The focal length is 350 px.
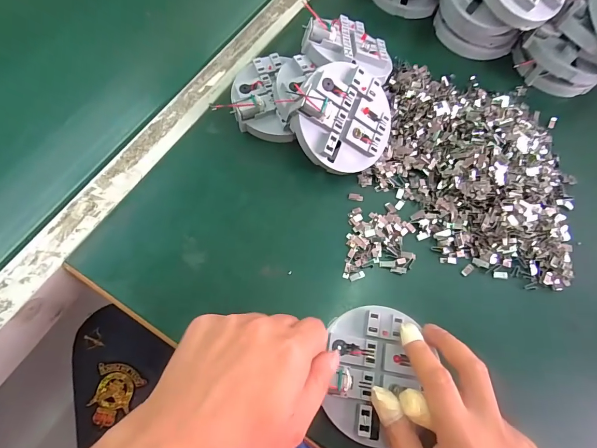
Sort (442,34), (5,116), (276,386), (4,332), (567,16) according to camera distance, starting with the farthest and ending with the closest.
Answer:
(5,116)
(442,34)
(567,16)
(4,332)
(276,386)

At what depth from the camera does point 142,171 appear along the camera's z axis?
0.35 meters

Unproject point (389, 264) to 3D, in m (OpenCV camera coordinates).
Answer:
(0.086, 0.038, 0.325)

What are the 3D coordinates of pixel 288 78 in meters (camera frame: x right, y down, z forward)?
(-0.010, -0.149, 0.354)

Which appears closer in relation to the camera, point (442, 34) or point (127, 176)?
point (127, 176)

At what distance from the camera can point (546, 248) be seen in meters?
0.33

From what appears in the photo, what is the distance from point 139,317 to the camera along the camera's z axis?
30.2 cm

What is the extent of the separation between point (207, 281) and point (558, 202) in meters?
0.37

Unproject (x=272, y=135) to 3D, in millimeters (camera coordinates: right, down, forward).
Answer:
(-27, -94, 364)

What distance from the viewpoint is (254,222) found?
13.19 inches

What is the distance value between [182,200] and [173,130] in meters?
0.09

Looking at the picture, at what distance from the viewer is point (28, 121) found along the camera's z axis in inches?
23.56

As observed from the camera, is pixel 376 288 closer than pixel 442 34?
Yes

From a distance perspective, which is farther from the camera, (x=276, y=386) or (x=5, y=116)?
(x=5, y=116)

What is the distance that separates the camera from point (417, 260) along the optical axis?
0.33 metres

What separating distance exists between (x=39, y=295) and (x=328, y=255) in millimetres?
263

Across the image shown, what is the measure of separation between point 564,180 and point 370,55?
9.79 inches

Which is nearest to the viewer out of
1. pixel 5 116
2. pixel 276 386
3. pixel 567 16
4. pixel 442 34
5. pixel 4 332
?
pixel 276 386

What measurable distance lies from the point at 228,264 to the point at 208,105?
185 mm

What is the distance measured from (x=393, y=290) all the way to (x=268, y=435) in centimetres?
18.1

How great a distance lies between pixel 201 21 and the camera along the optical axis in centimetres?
72.3

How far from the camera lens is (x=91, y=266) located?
310 mm

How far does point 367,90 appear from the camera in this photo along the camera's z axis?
1.101 feet
